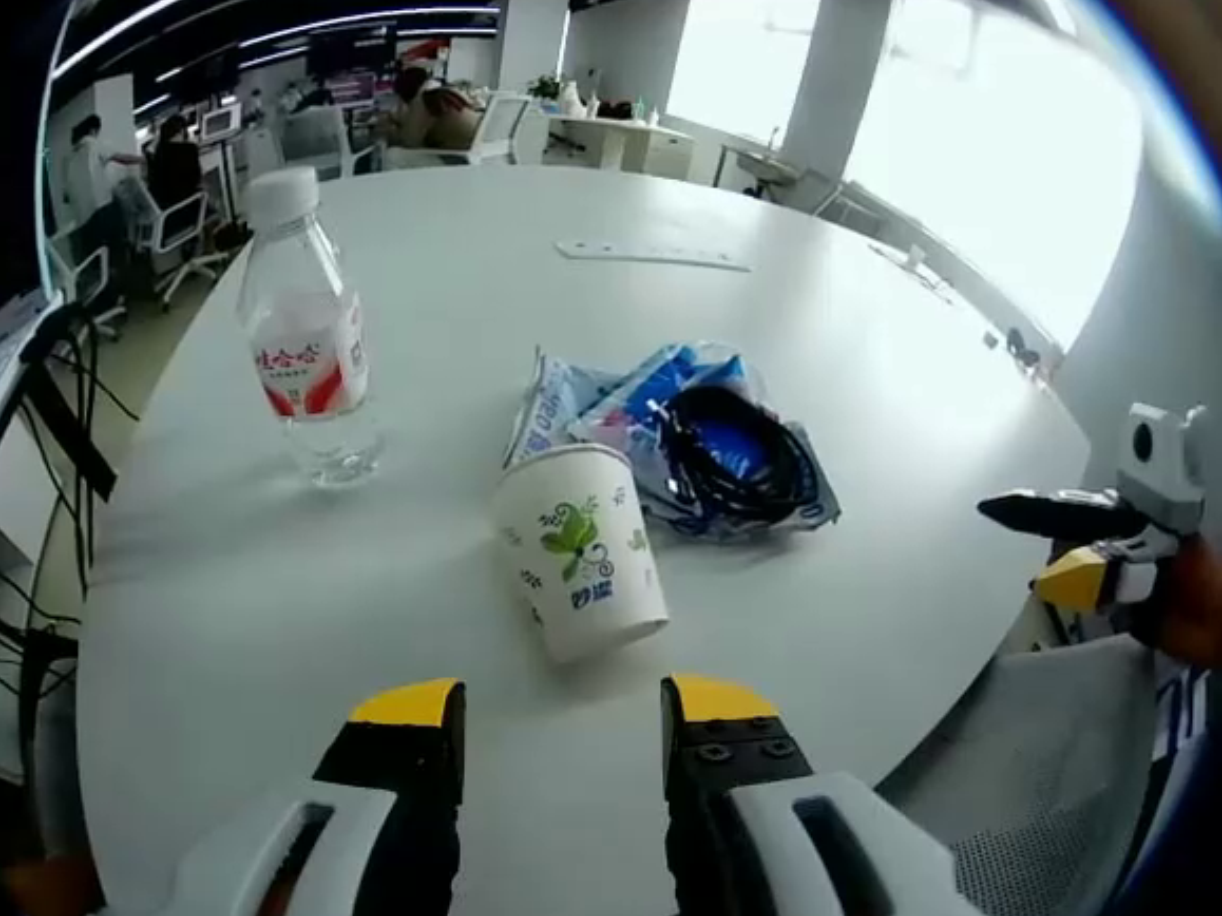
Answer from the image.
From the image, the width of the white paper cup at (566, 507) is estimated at 2 inches.
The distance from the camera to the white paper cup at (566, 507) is 7 inches.
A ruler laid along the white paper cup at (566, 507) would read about 3 inches.
